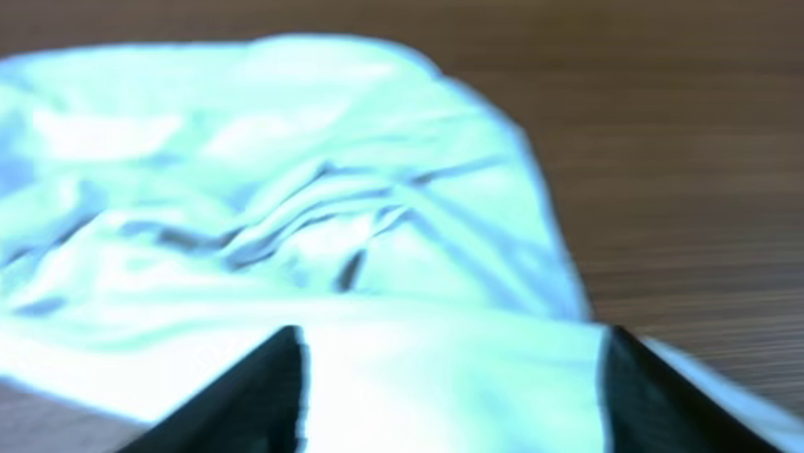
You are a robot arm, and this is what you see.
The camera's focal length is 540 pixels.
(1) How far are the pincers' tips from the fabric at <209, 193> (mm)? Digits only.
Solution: 204
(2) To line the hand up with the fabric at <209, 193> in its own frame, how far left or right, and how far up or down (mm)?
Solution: left by 120, then down by 55
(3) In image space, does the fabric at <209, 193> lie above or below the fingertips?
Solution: above
